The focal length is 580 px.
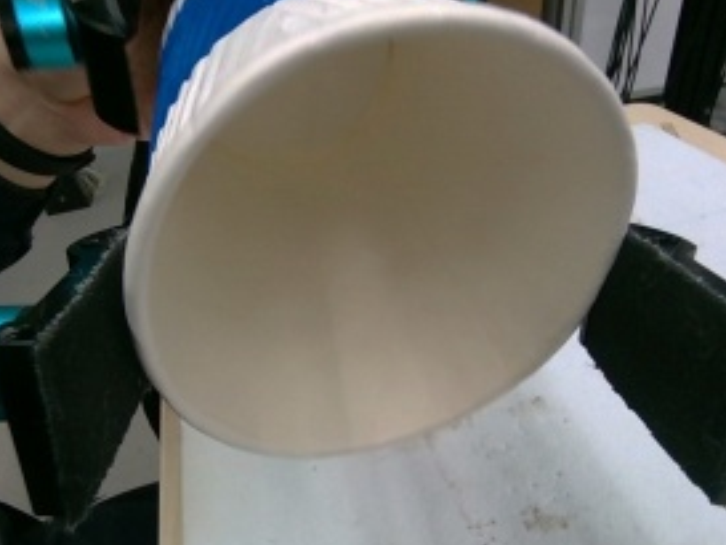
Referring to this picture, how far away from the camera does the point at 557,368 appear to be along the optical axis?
0.365 meters

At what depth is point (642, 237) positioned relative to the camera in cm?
10.1

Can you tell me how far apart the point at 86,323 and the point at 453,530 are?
0.248 meters

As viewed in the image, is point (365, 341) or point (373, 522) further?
point (373, 522)

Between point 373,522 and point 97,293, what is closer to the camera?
point 97,293

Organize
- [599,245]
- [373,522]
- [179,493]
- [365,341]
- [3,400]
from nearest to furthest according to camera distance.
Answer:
1. [3,400]
2. [599,245]
3. [365,341]
4. [373,522]
5. [179,493]

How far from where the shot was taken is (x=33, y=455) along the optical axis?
0.073 meters

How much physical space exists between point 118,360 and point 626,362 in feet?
0.281

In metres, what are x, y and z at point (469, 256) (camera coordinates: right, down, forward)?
(0.023, -0.003, 0.131)

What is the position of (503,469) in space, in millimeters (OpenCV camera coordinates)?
(74, 105, 309)

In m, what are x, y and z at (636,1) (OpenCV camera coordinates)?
(0.574, -0.571, 1.262)

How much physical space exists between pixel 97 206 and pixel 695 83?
6.296ft

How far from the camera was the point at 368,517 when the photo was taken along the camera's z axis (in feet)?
0.957

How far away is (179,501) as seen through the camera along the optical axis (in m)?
0.309

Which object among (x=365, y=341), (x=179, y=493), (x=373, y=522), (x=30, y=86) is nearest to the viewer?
(x=365, y=341)

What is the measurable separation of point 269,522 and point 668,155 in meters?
0.512

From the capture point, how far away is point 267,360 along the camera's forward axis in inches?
4.75

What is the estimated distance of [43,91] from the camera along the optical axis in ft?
0.750

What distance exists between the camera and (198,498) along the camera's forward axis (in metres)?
0.309

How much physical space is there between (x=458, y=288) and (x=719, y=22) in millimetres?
1479

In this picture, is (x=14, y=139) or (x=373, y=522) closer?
(x=14, y=139)

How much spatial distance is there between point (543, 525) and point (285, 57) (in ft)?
0.910

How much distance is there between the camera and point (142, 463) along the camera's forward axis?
1.196 metres
